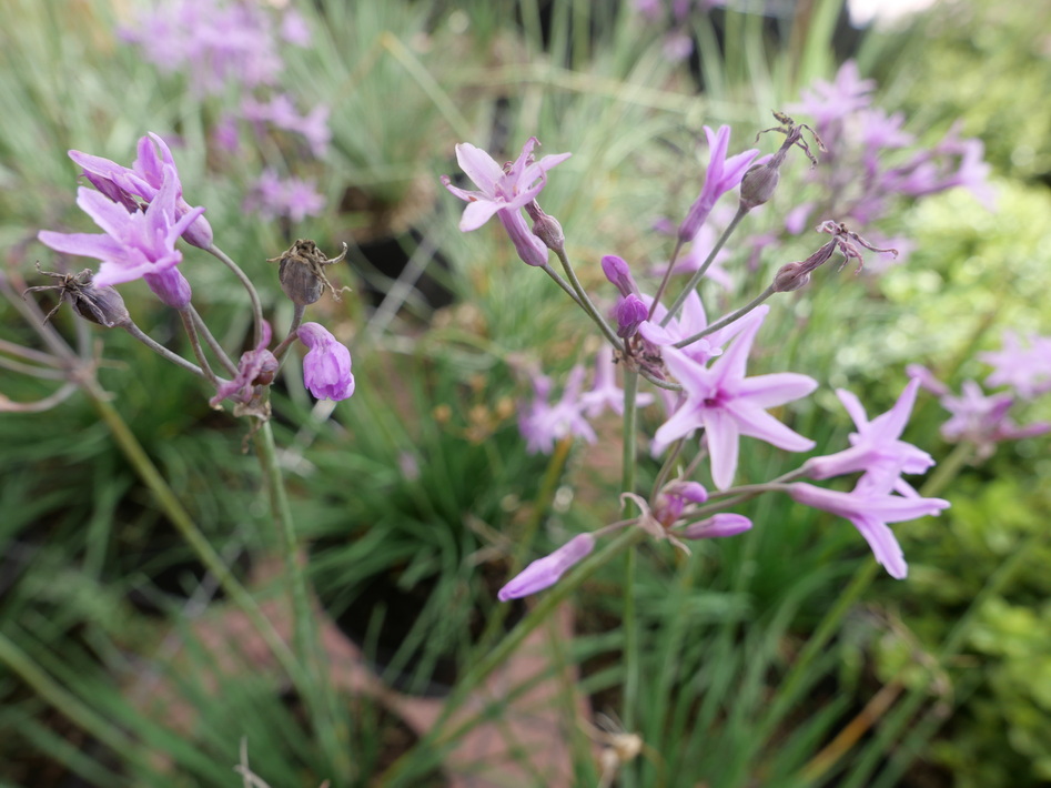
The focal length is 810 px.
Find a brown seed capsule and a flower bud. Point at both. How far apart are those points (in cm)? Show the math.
Brown seed capsule: at (87, 299), depth ≈ 12.0 cm
Flower bud: at (547, 568), depth ≈ 13.2 cm
Offset in the image plane ≈ 8.0 cm
Depth offset = 13.2 - 12.0 = 1.2 cm
Straight-line distance = √(offset in the image plane² + depth offset²) = √(8.0² + 1.2²) = 8.1 cm
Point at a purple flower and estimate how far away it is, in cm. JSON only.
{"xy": [731, 402], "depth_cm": 12.1}
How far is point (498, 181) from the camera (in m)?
0.127
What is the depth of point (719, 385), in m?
0.120
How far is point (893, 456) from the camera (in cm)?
13.5
